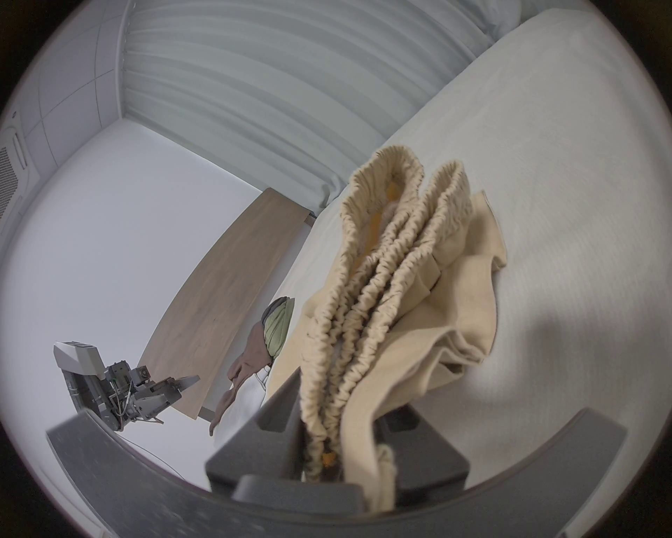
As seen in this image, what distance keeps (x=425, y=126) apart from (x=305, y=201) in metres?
0.991

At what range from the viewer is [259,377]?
0.370 meters

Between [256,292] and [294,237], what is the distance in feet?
1.521

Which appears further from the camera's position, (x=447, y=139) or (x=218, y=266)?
(x=218, y=266)

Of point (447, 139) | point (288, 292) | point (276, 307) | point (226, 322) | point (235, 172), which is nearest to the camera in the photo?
point (447, 139)

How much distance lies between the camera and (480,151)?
0.148 metres

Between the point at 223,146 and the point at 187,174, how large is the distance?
0.359m

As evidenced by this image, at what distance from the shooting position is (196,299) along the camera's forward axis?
0.816 metres

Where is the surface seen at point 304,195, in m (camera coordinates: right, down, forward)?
(-0.218, -0.519, 1.221)

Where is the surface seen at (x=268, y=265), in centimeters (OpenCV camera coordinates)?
(-40.8, -2.6, 107.6)

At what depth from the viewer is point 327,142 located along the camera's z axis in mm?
935

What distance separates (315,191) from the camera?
3.889ft

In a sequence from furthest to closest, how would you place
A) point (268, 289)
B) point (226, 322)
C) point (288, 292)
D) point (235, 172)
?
point (235, 172)
point (268, 289)
point (226, 322)
point (288, 292)

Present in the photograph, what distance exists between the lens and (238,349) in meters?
0.831

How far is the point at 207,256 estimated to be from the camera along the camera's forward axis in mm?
921

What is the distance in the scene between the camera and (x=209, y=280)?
88.3 cm

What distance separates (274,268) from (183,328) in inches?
24.29

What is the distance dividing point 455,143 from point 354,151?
869mm

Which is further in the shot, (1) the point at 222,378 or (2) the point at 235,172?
(2) the point at 235,172

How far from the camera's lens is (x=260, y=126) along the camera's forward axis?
0.904 m

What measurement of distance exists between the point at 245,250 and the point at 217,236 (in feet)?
0.763

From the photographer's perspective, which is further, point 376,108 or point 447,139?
point 376,108

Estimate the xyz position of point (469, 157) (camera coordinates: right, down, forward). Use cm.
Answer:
(15.8, -13.2, 16.2)
